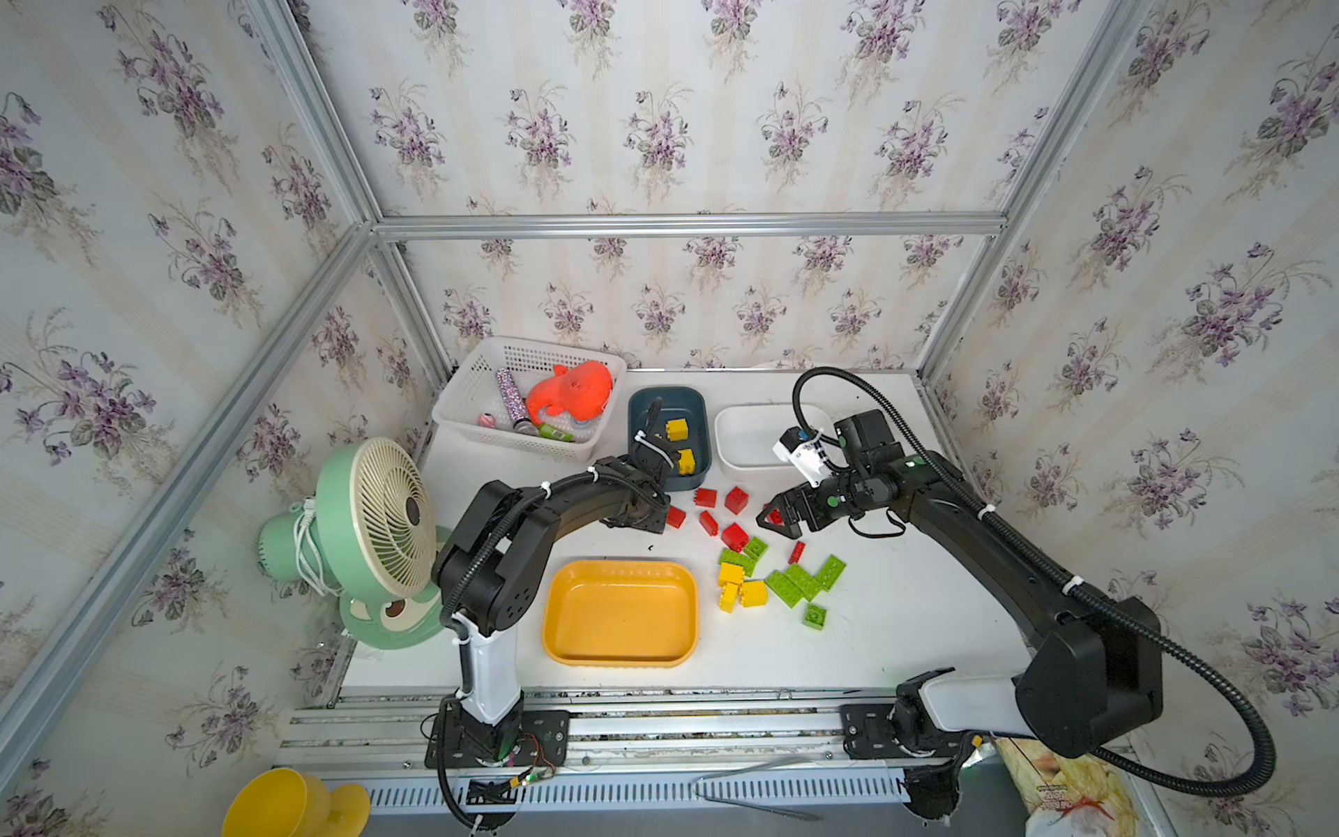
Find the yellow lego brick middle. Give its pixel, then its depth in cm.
(677, 428), 109.6 cm
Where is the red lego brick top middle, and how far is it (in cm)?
(736, 500), 97.7 cm
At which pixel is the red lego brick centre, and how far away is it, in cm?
(734, 537), 93.8 cm
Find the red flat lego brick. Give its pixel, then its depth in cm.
(706, 520), 96.2 cm
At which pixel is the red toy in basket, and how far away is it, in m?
(581, 390), 1.074 m
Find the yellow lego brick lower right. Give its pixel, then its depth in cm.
(751, 594), 86.9 cm
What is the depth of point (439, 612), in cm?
83.8
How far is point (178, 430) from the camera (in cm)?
59.8
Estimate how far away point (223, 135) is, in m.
0.662
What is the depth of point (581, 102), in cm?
87.8
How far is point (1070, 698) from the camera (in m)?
0.412
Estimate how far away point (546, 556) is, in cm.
52.0
